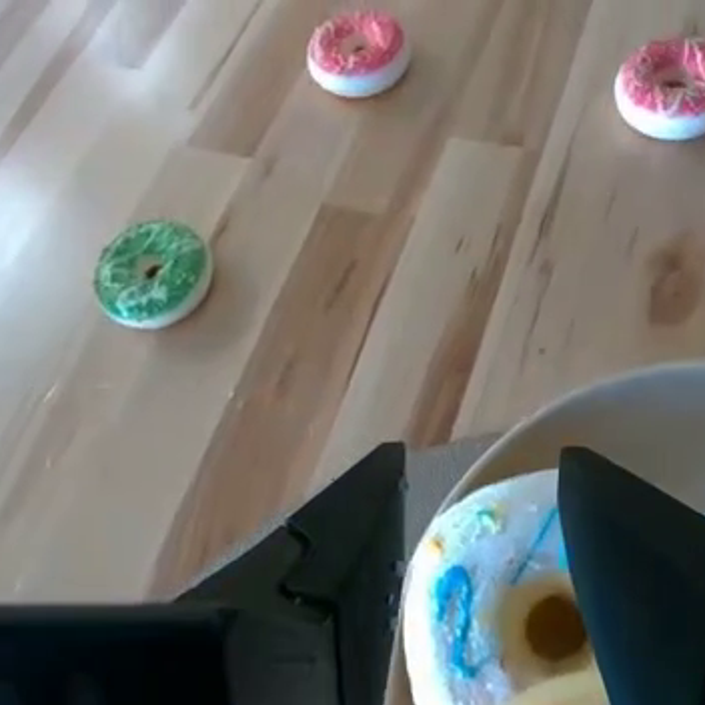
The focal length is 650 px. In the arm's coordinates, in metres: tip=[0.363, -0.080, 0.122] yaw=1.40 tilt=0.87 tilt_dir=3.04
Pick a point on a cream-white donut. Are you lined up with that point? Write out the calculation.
Cream-white donut: at (495, 633)
Where the gripper would land, going straight down: (498, 565)
Offset right in the picture ≈ -0.001 m
Offset up in the picture ≈ -0.015 m
Picture right, in the arm's axes = (cos(yaw), sin(yaw)) = (cos(1.40), sin(1.40)) = (0.170, 0.985)
Picture up, in the arm's axes = (-sin(yaw), cos(yaw)) = (-0.985, 0.170)
Move = offset right · picture right + offset up · picture up = -0.001 · (0.170, 0.985) + (-0.015) · (-0.985, 0.170) = (0.015, -0.004) m
Target = tip + move = (0.363, -0.080) + (0.015, -0.004) = (0.378, -0.084) m
Length of the move = √(0.015² + (-0.004)²) = 0.016 m
Lined up (within 0.02 m)? 0.016 < 0.02, so yes
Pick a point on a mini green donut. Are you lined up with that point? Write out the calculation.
Mini green donut: at (153, 281)
Where the gripper would land, going straight down: (498, 565)
Offset right in the picture ≈ -0.133 m
Offset up in the picture ≈ 0.121 m
Picture right, in the arm's axes = (cos(yaw), sin(yaw)) = (cos(1.40), sin(1.40)) = (0.170, 0.985)
Picture up, in the arm's axes = (-sin(yaw), cos(yaw)) = (-0.985, 0.170)
Move = offset right · picture right + offset up · picture up = -0.133 · (0.170, 0.985) + 0.121 · (-0.985, 0.170) = (-0.142, -0.110) m
Target = tip + move = (0.363, -0.080) + (-0.142, -0.110) = (0.221, -0.190) m
Length of the move = √((-0.142)² + (-0.110)²) = 0.180 m
Lined up (within 0.02 m)? 0.180 ≥ 0.02, so no
